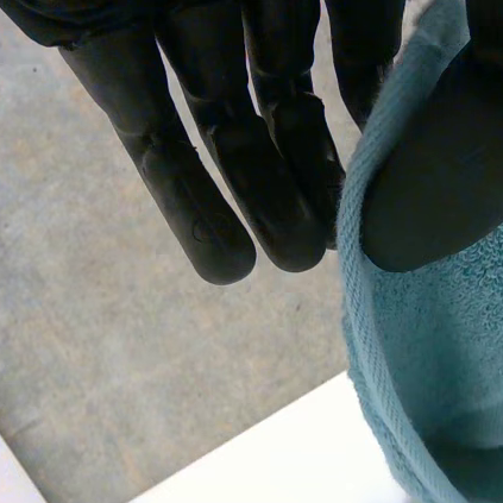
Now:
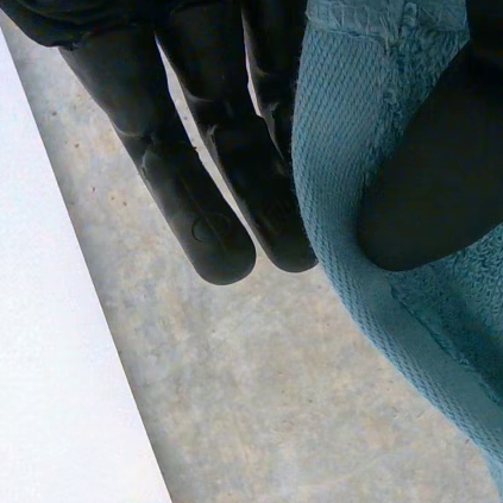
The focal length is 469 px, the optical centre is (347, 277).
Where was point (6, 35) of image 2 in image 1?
out of view
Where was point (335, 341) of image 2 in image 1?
[150, 224]
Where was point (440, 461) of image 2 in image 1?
[273, 331]
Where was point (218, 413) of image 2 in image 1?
[27, 313]
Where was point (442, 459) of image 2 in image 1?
[275, 329]
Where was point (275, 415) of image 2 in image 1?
[93, 308]
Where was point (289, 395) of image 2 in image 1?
[106, 285]
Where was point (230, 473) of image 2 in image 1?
[51, 374]
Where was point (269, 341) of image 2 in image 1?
[75, 231]
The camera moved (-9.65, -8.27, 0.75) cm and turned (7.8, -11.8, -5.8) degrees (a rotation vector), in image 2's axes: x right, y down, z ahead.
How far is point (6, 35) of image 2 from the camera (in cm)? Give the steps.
Same point in image 1: out of view, so can't triangulate
Estimated depth ~ 61.8 cm
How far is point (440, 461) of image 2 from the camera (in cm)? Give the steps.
Same point in image 1: (273, 331)
Lens distortion: small
Without the rotation = (273, 331) rotated by (-7.8, 11.8, 5.8) degrees = (361, 393)
Shift in x = 361 - 440 = -79 px
Pixels from centre = 361 - 347 = 14 px
Depth = (focal length * move right - pixels from centre * move ahead) / shift = (469 * (-9.65) - 14 * 0.75) / (-79) = (-4525.85 - 10.5) / (-79) = -4536.35 / (-79) = 57.4 cm
